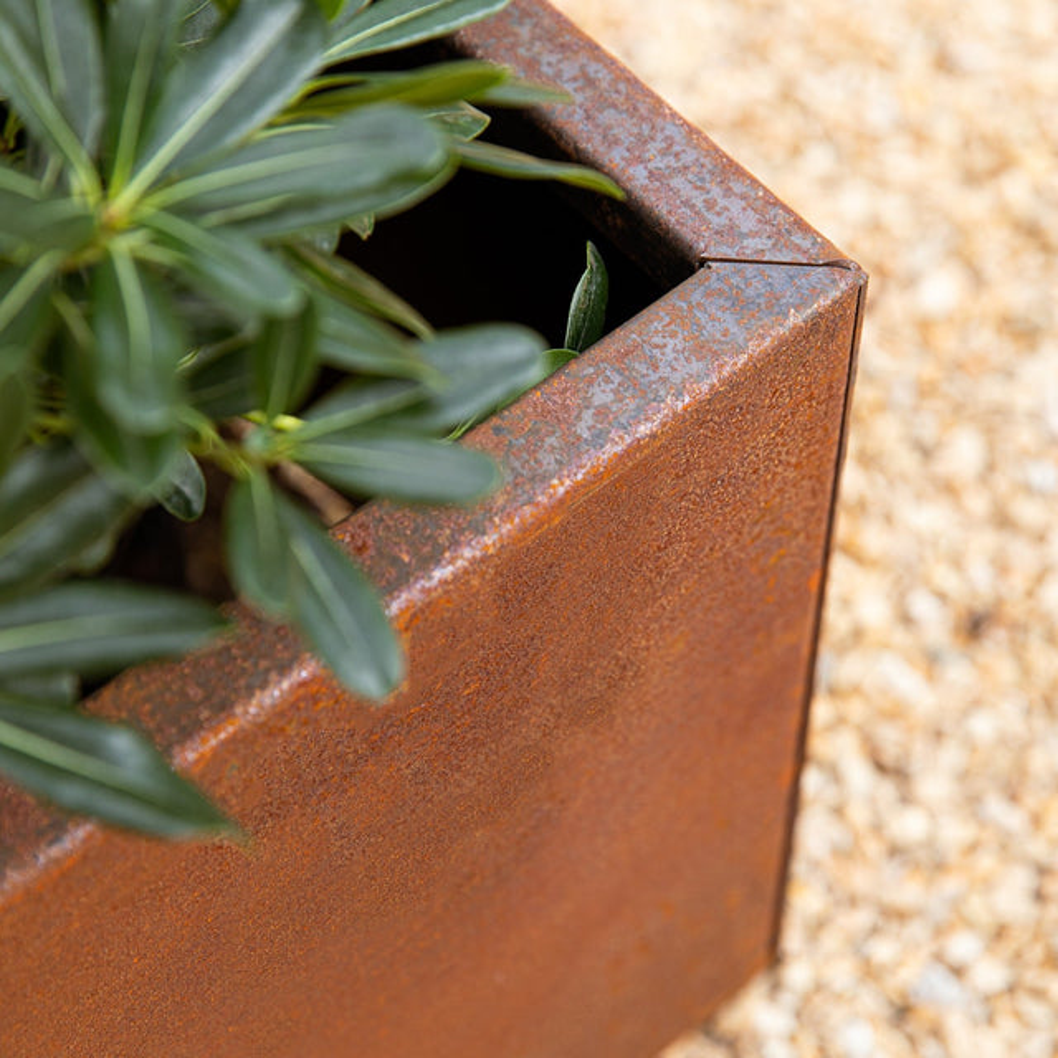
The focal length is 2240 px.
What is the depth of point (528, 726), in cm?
77.1
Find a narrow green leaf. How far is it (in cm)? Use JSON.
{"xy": [314, 174], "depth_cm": 60.4}
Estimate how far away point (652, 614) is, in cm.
78.1
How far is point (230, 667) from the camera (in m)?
0.673
